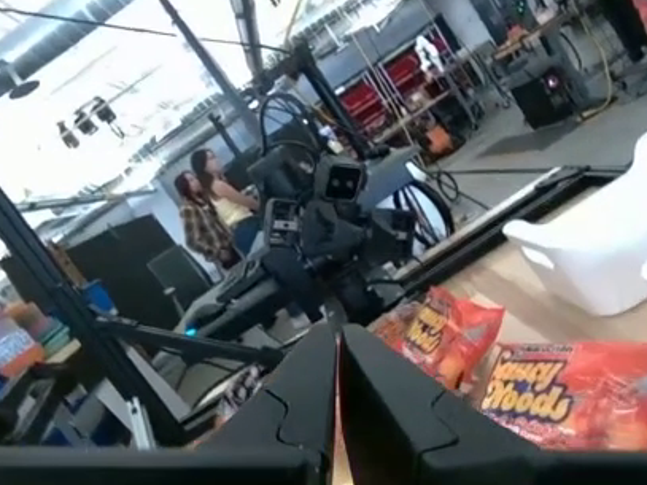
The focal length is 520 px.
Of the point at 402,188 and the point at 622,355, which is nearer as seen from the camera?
the point at 622,355

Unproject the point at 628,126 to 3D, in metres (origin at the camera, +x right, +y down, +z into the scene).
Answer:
(1.959, -0.745, 3.443)

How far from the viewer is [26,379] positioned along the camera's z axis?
104.1cm

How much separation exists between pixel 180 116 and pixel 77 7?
3.870ft

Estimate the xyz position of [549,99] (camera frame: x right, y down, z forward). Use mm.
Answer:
(1962, -1247, 4642)

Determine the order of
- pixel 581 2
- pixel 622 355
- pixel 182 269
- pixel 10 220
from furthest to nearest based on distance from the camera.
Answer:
1. pixel 581 2
2. pixel 182 269
3. pixel 10 220
4. pixel 622 355

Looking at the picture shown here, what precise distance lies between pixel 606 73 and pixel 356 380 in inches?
207.63

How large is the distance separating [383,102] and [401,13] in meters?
0.84

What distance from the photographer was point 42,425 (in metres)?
0.94

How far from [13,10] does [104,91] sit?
1058 mm

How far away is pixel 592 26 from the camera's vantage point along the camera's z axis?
15.425ft

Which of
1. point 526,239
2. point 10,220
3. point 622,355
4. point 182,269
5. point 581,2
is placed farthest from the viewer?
point 581,2

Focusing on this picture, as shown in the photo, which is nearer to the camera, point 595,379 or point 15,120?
point 595,379

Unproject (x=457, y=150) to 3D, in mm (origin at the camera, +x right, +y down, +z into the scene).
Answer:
(1352, -938, 5372)

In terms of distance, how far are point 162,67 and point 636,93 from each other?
383.6cm

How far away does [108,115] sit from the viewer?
4.40 metres

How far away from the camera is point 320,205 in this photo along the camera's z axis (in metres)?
0.59

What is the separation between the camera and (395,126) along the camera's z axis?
512.9 cm

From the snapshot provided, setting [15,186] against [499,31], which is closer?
[15,186]

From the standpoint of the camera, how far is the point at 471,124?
5304 mm

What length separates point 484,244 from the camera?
76.8 cm

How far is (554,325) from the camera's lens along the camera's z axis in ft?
1.54

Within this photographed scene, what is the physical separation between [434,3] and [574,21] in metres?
1.25
